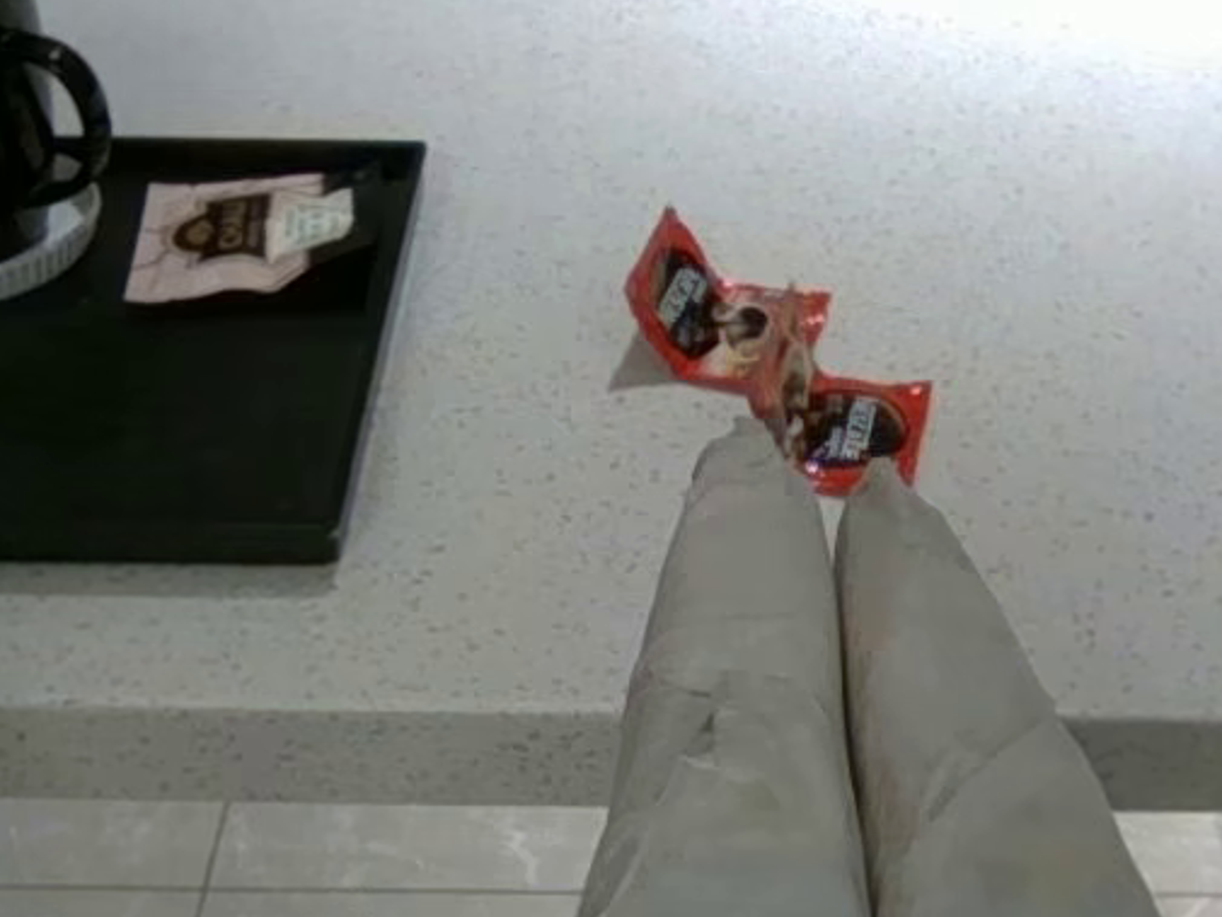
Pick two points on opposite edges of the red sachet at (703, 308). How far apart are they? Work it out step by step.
True size ~ 5.6 cm
Opposite edges: (633, 271), (778, 349)
Apparent size = sqrt((778 - 633)**2 + (349 - 271)**2) = 165 px
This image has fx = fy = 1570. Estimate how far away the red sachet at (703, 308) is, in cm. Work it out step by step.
Depth = focal length * true size / apparent size = 1570 * 5.6 / 165 = 53.3 cm
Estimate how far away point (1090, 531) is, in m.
0.467
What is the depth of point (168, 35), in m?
0.712
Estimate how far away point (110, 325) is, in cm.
53.3
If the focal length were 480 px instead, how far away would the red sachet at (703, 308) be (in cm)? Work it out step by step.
Depth = focal length * true size / apparent size = 480 * 5.6 / 165 = 16.3 cm
